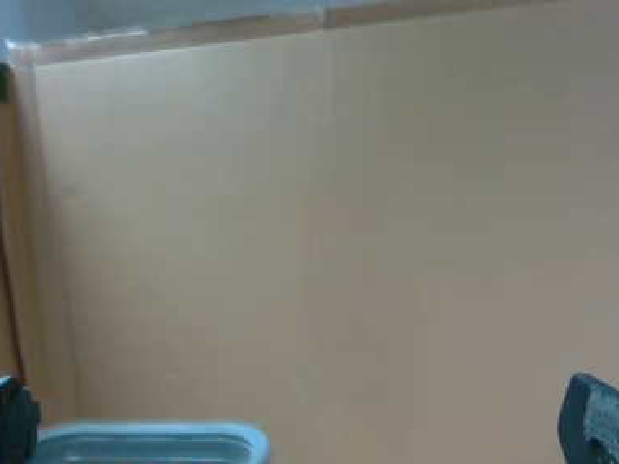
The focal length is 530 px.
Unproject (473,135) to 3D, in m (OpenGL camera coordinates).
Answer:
(0.237, 0.140, -0.767)

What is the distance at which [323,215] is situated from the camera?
0.817 metres

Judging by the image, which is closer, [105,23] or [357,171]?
[357,171]

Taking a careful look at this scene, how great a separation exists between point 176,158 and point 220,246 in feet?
0.522

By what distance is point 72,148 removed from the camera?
2.874 feet

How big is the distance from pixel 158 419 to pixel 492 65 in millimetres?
775

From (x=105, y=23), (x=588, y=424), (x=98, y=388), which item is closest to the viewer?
(x=588, y=424)

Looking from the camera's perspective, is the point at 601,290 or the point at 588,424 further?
the point at 601,290

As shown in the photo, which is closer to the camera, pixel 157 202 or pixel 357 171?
pixel 357 171

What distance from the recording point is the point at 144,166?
33.81 inches

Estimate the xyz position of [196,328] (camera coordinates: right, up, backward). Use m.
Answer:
(-0.187, -0.158, -0.872)

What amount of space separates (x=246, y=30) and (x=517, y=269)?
21.45 inches

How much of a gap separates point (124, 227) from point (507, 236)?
60.5cm

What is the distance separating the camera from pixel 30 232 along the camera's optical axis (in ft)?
2.837

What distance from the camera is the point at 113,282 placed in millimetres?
890

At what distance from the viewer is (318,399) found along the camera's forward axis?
0.848 m

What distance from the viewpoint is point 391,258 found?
80.5 cm

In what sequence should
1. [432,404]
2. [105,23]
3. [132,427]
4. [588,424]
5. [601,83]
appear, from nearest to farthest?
[588,424], [132,427], [601,83], [432,404], [105,23]

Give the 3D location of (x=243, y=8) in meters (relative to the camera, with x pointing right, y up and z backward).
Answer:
(-0.331, 1.116, -2.595)

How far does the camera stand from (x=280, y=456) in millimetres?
869

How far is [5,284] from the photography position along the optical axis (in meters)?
0.808

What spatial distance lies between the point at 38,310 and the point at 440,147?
2.285ft

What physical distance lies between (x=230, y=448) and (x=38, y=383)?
464 millimetres
